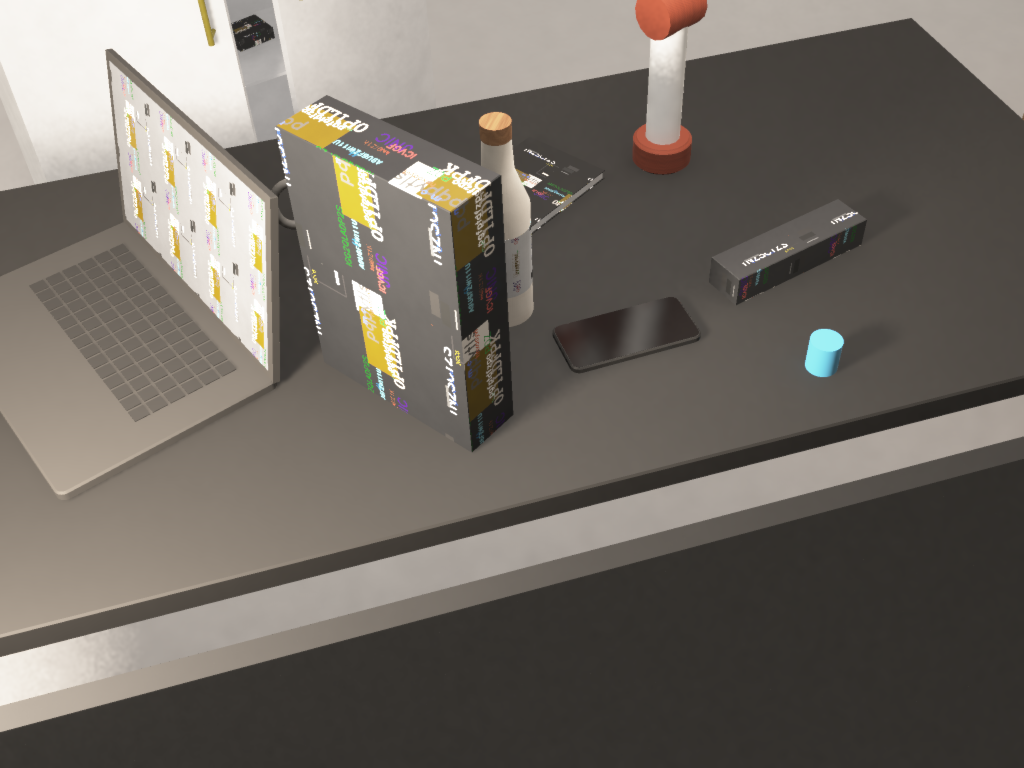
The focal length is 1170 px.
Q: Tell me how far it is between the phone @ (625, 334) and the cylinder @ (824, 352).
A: Straight line: 0.198 m.
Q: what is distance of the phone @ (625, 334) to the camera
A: Close to 1.199 m.
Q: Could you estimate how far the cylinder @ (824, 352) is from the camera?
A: It's 1.135 m away.
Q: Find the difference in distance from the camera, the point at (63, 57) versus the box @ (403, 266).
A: The point at (63, 57) is 1.062 m farther back.
